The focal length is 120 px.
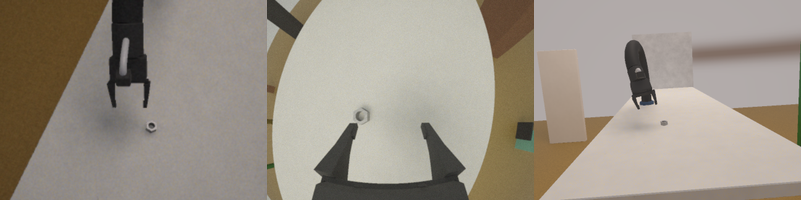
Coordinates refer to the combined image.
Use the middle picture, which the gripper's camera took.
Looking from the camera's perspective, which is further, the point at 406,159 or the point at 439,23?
the point at 439,23

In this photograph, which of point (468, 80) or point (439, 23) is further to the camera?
point (439, 23)

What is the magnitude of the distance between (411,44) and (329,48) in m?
0.193

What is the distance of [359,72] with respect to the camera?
0.205 m

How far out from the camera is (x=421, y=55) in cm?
20.1

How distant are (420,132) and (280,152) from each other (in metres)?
0.429

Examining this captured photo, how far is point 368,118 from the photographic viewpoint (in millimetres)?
185

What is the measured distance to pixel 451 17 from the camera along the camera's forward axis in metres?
0.210

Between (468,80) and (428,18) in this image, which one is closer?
(468,80)

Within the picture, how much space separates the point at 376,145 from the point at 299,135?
21.1cm

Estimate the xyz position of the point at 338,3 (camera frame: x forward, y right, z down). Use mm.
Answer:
(251, -203, -331)

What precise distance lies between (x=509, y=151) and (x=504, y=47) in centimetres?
126.9

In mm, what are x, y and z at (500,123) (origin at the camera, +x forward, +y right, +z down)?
(982, 1182, 278)

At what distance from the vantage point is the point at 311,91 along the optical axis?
0.687 ft

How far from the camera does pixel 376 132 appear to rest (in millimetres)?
187

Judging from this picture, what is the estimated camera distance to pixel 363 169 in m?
0.179

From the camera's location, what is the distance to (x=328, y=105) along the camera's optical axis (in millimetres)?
201
